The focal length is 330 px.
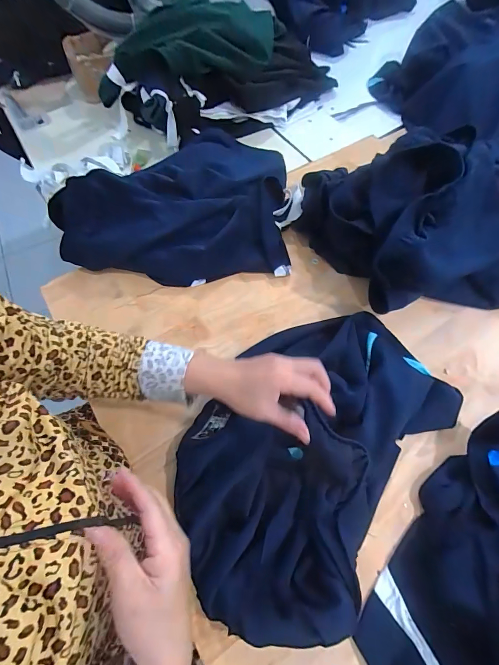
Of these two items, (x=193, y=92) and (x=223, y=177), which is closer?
(x=223, y=177)

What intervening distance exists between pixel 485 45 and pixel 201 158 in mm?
761

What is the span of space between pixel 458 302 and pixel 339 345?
9.92 inches

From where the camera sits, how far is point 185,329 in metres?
0.539

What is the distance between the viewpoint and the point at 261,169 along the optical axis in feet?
2.114

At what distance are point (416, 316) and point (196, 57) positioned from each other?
0.634m

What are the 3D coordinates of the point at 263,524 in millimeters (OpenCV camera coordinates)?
(16, 223, 381)

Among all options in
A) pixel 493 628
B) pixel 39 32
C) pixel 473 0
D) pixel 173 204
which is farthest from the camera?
pixel 473 0

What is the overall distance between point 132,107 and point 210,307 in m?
0.512

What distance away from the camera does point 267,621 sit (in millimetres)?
332

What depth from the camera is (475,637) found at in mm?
331

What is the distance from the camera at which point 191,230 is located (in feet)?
1.848

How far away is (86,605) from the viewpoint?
24.7 cm

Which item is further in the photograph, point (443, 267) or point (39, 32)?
point (39, 32)

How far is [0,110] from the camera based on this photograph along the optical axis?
0.840 metres

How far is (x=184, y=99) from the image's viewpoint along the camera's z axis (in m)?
0.681

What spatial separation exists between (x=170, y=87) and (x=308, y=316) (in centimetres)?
54.2

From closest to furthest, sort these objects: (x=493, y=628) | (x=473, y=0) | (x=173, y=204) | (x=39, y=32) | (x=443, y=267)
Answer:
(x=493, y=628)
(x=443, y=267)
(x=173, y=204)
(x=39, y=32)
(x=473, y=0)

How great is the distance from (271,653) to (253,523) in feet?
0.422

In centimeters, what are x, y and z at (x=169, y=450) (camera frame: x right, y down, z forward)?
(-11.1, 16.3, 45.3)

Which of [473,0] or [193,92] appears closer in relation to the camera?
[193,92]

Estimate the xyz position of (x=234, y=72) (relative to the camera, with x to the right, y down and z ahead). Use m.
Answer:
(-0.030, -0.539, 0.682)
